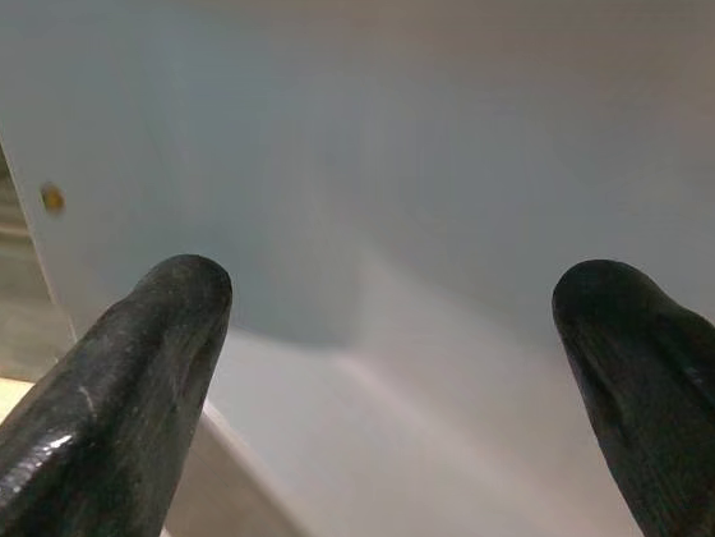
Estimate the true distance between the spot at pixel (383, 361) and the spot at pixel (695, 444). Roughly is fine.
16 centimeters.

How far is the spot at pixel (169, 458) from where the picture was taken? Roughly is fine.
7 centimeters.

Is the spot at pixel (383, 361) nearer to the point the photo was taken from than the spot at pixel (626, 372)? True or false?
False.

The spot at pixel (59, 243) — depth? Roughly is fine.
27 centimeters.

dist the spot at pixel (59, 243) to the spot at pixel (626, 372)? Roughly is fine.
27 centimeters.

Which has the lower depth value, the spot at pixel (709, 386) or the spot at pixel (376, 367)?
The spot at pixel (709, 386).

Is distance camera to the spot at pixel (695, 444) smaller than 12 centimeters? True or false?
True.

